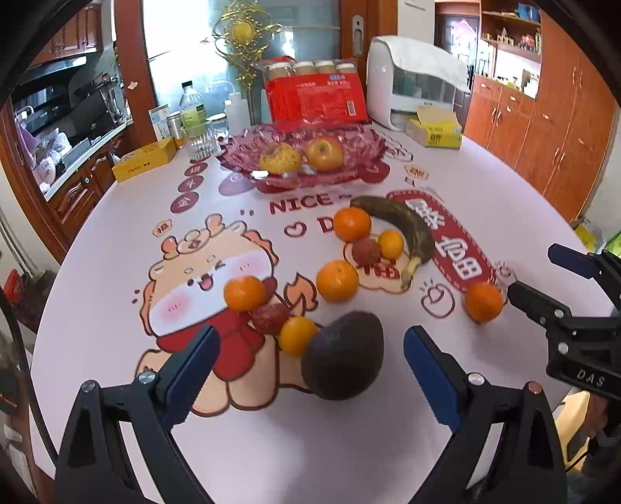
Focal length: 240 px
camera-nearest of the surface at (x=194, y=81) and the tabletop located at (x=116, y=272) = tabletop located at (x=116, y=272)
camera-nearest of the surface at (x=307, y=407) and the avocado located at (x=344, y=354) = avocado located at (x=344, y=354)
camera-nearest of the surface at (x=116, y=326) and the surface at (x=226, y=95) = surface at (x=116, y=326)
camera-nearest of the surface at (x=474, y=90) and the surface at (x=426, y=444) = surface at (x=426, y=444)
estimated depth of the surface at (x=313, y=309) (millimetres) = 229
